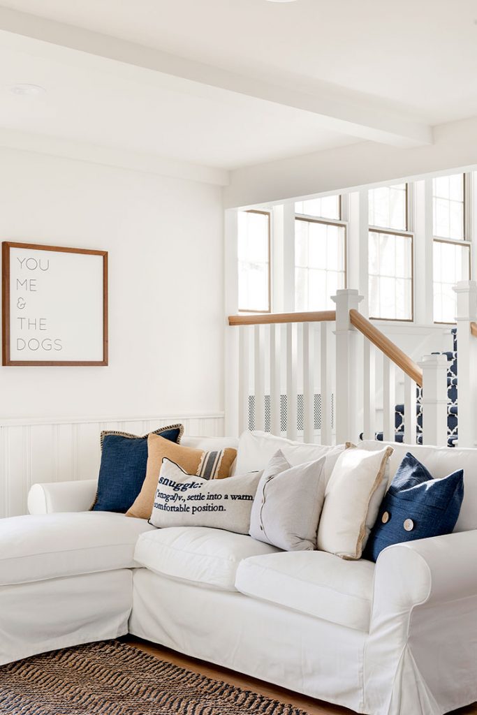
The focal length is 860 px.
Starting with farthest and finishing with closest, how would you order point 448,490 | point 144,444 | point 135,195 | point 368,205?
point 368,205
point 135,195
point 144,444
point 448,490

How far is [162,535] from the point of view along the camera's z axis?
3717 millimetres

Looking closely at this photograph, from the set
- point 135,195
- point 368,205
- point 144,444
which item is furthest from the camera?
point 368,205

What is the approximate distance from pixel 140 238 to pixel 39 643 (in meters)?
2.76

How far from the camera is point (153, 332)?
18.2 ft

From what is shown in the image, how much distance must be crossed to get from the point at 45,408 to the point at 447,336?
3.97 meters

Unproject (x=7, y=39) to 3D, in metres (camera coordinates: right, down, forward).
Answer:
(-0.88, -1.20, 3.25)

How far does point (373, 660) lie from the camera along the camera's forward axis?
2.79 meters

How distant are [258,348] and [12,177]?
6.31ft

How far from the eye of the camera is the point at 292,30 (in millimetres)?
3373

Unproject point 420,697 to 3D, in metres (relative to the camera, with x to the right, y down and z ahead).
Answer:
(0.58, 1.09, 2.74)

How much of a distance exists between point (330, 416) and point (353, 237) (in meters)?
2.20

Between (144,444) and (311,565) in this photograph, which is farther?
(144,444)

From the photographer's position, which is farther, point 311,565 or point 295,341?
point 295,341

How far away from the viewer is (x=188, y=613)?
11.4 feet

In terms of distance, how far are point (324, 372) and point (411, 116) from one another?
162 centimetres

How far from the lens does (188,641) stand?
11.4 feet

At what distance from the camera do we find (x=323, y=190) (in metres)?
5.30

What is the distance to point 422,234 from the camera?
7.60 metres

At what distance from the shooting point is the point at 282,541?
3.35 m

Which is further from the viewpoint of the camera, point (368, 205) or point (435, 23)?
point (368, 205)

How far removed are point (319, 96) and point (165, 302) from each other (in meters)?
1.91

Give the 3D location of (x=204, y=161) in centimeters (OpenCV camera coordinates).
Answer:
(-22, -128, 561)
